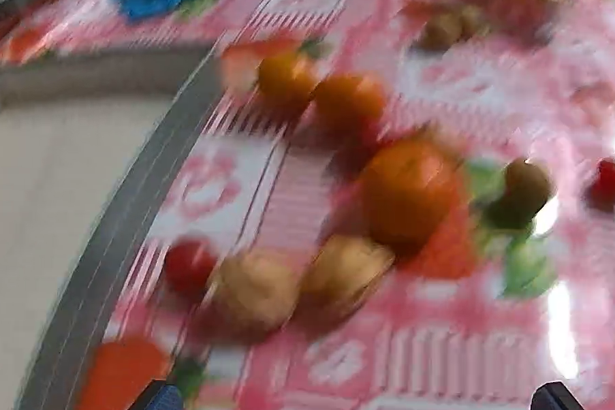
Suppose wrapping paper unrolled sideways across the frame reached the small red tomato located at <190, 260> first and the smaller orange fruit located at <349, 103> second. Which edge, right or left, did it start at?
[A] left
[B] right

A

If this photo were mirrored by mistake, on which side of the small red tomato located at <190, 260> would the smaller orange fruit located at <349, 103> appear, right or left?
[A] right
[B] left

B

